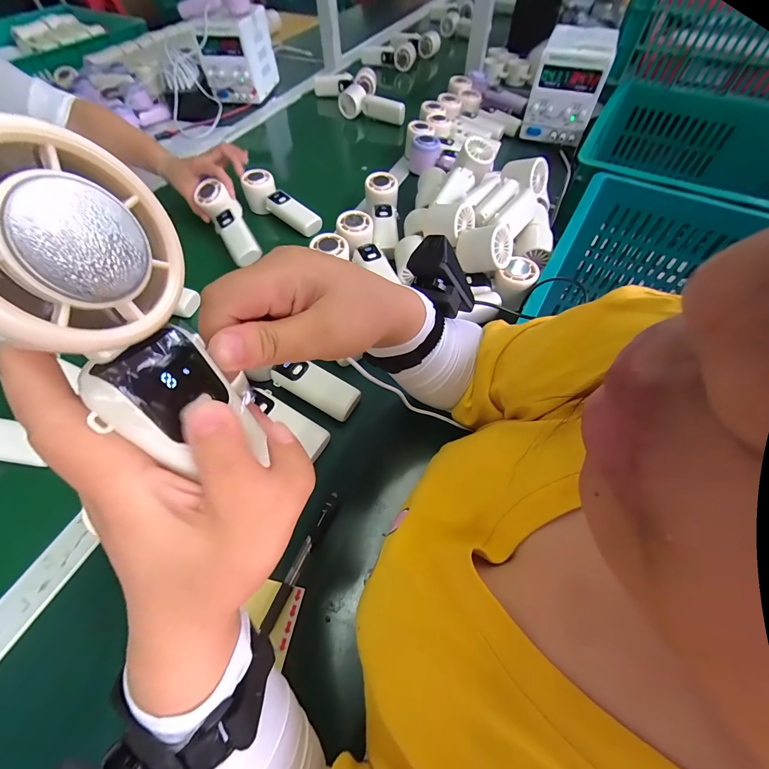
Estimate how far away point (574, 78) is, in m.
0.643
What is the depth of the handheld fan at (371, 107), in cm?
84.6
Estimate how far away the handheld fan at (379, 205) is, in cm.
55.4
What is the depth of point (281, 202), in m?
0.577
